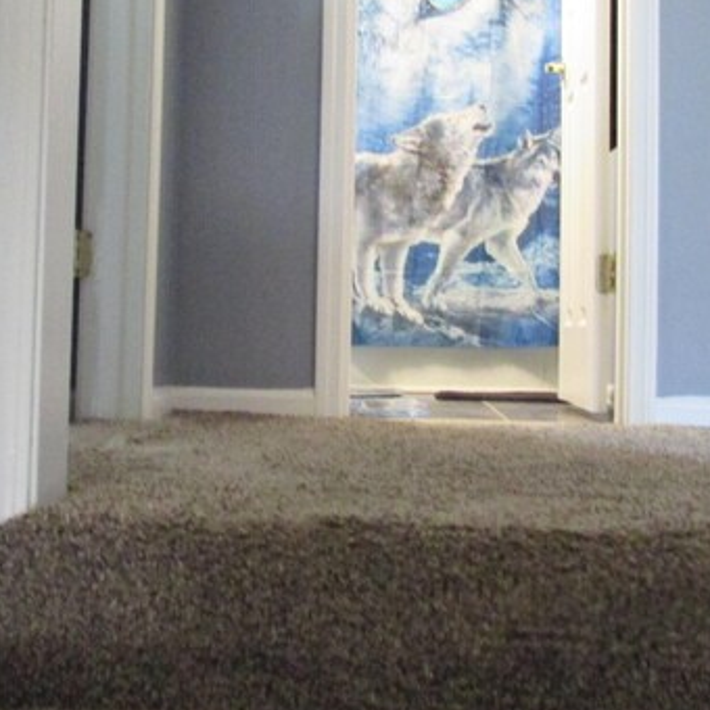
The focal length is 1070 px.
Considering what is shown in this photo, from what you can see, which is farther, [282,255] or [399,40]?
[399,40]

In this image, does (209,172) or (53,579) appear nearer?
(53,579)

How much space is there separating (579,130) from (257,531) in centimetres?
193

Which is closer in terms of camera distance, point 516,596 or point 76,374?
point 516,596

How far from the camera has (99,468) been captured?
138 cm

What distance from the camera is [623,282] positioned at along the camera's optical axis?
230 centimetres

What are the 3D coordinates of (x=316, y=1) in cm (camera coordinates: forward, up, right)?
(225, 76, -8)

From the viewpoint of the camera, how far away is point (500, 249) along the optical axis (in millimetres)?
3906

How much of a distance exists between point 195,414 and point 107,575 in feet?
3.60

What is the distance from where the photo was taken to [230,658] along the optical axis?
1.04m

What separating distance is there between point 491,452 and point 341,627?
0.63 metres

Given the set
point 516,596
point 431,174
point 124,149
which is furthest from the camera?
point 431,174

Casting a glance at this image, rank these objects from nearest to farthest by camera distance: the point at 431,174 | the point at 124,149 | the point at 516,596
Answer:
the point at 516,596 → the point at 124,149 → the point at 431,174

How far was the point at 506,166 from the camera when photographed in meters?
3.90

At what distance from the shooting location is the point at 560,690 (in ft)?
3.35

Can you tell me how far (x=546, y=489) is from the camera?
1299mm

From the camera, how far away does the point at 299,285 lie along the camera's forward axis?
2.25 meters

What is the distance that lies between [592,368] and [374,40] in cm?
188

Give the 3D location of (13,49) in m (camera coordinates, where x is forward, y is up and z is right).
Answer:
(1.07, 0.31, -0.34)

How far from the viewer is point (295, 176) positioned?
7.39 feet

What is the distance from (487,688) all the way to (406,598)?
11cm

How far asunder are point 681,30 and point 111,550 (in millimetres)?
1778

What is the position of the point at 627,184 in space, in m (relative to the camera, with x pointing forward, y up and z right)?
(2.30, 0.37, 0.60)
